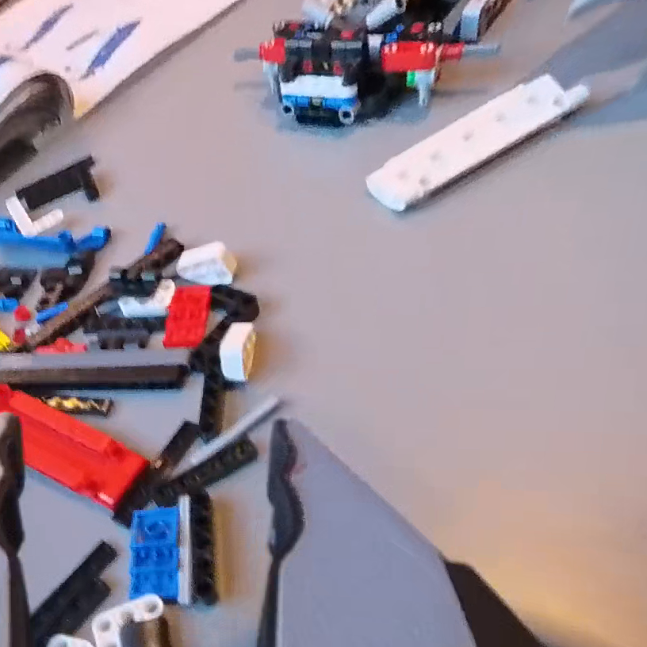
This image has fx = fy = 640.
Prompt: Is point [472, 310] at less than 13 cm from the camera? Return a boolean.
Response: False

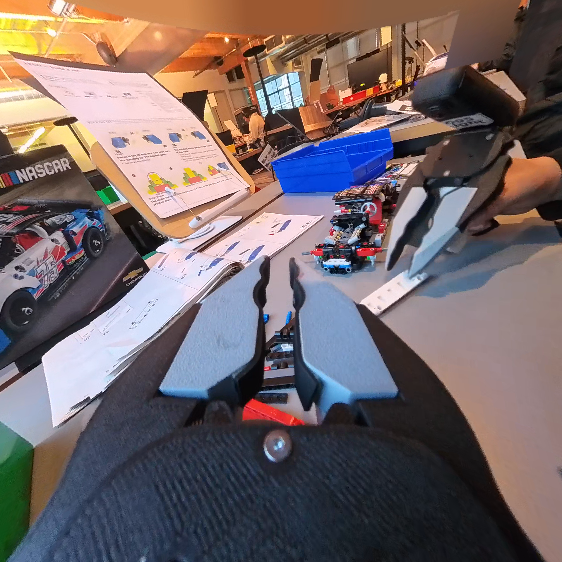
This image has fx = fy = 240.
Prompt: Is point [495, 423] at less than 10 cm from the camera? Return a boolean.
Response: False

